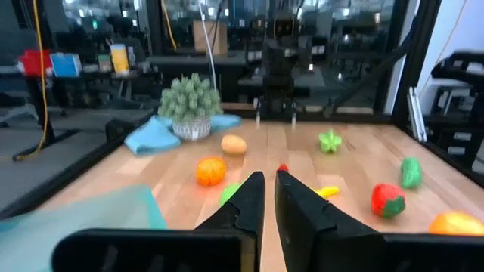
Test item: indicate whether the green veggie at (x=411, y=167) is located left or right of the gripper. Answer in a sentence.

Horizontally, the green veggie at (x=411, y=167) is offset from the gripper to the right.

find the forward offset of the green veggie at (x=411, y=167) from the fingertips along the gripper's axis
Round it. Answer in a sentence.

The approach depth from the fingertips to the green veggie at (x=411, y=167) is about 0.29 metres.

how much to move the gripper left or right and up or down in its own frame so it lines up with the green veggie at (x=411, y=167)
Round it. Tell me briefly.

It's 0.28 metres right and 0.14 metres down.

